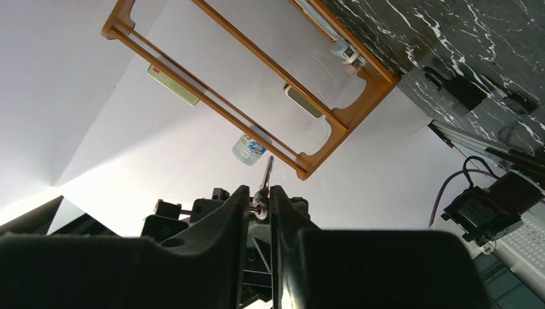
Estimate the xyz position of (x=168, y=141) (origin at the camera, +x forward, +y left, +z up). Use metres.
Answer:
(0.836, 0.313, 0.048)

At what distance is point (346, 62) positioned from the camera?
0.620 m

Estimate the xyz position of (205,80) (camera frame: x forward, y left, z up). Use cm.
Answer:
(77.3, 18.6, 21.2)

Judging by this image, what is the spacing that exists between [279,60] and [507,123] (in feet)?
1.684

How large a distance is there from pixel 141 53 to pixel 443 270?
0.582 m

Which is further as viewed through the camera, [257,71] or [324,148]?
[257,71]

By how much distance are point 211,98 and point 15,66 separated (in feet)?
1.135

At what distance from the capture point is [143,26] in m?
0.717

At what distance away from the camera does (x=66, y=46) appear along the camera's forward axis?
0.551 meters

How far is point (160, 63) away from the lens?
1.708 feet

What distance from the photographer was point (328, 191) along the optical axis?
0.842 m

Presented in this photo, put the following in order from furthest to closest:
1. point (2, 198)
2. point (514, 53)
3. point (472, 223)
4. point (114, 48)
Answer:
1. point (2, 198)
2. point (114, 48)
3. point (472, 223)
4. point (514, 53)

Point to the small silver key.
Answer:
(263,182)

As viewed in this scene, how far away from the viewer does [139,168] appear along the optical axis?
2.857 feet

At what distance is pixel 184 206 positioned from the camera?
2.946 feet

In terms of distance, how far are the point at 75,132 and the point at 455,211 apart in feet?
3.146

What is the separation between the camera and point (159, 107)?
80.7cm

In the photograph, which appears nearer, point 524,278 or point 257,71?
point 257,71
